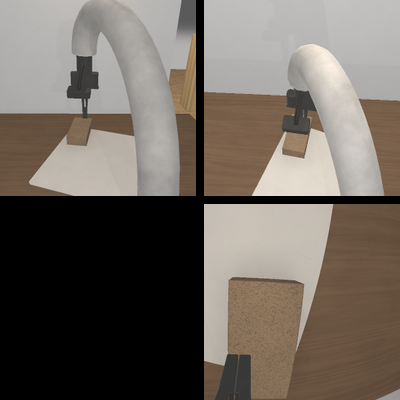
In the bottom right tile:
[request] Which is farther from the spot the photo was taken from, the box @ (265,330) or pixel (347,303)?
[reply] pixel (347,303)
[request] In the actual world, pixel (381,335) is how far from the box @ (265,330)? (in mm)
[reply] 195 mm
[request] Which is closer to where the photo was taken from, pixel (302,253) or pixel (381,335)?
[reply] pixel (302,253)
